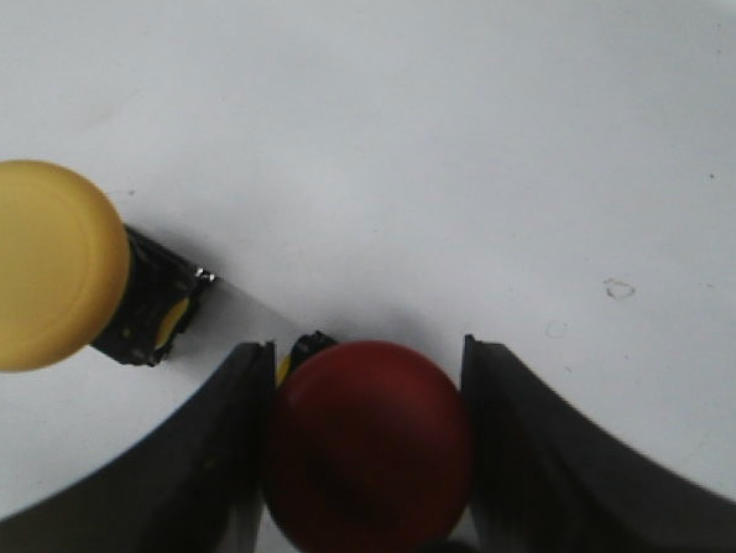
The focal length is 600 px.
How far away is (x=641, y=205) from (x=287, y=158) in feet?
0.371

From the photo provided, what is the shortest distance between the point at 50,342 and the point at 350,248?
9.6 cm

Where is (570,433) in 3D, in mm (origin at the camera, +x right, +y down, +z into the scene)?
(29, 22, 87)

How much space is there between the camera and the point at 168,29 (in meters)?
0.193

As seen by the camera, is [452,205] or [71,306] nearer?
[71,306]

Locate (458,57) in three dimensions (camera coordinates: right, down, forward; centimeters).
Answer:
(3.0, -7.2, 19.6)

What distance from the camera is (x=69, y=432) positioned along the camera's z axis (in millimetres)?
178

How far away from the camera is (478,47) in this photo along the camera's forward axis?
19.7cm

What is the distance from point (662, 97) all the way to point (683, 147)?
0.059ft

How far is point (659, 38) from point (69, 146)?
0.194 metres

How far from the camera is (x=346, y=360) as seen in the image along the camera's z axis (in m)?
0.113

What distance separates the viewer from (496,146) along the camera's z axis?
19.3cm

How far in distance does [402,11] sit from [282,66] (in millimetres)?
44

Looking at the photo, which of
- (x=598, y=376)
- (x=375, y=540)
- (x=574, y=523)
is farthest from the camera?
(x=598, y=376)

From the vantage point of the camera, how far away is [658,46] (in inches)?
7.87

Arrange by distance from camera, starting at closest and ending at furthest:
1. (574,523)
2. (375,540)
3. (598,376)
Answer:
(574,523) < (375,540) < (598,376)

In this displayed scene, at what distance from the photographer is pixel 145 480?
0.245 feet

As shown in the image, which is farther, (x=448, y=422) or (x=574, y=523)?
(x=448, y=422)

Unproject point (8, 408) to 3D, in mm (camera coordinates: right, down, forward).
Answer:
(-103, 38, 177)

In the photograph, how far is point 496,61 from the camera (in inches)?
7.75

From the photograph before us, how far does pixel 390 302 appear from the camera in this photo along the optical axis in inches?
7.32

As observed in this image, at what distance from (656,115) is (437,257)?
8.7cm
